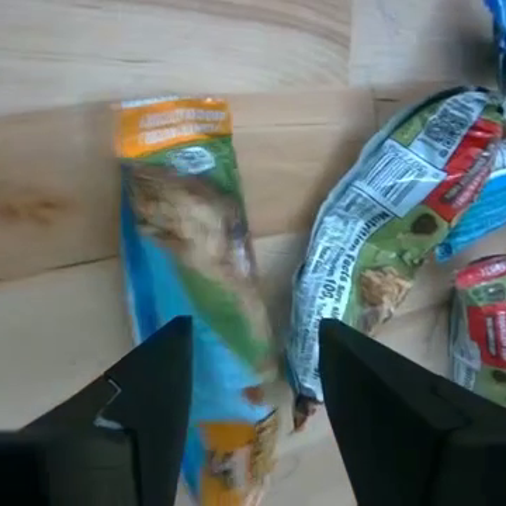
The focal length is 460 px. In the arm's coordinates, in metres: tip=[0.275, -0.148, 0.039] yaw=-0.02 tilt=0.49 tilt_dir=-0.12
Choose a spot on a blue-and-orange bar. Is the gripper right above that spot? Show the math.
Blue-and-orange bar: at (183, 241)
Where the gripper would land: (234, 317)
Error right in the image: about -0.010 m
Error up in the image: about 0.020 m
Image right, in the arm's axes = (cos(yaw), sin(yaw)) = (cos(-0.02), sin(-0.02)) = (1.000, -0.020)
Image up, in the arm's axes = (-sin(yaw), cos(yaw)) = (0.020, 1.000)
Move = error right * image right + error up * image up = -0.010 * (1.000, -0.020) + 0.020 * (0.020, 1.000) = (-0.010, 0.020) m
Target = tip + move = (0.275, -0.148) + (-0.010, 0.020) = (0.265, -0.128) m
Length of the move = sqrt((-0.010)^2 + 0.020^2) = 0.022 m
Lined up (within 0.02 m)? 0.022 >= 0.02, so no
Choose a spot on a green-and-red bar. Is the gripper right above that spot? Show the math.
Green-and-red bar: at (380, 241)
Where the gripper would land: (234, 317)
Error right in the image: about 0.058 m
Error up in the image: about 0.008 m
Image right, in the arm's axes = (cos(yaw), sin(yaw)) = (cos(-0.02), sin(-0.02)) = (1.000, -0.020)
Image up, in the arm's axes = (-sin(yaw), cos(yaw)) = (0.020, 1.000)
Move = error right * image right + error up * image up = 0.058 * (1.000, -0.020) + 0.008 * (0.020, 1.000) = (0.058, 0.007) m
Target = tip + move = (0.275, -0.148) + (0.058, 0.007) = (0.333, -0.141) m
Length of the move = sqrt(0.058^2 + 0.007^2) = 0.058 m
Lined up (within 0.02 m)? 0.058 >= 0.02, so no
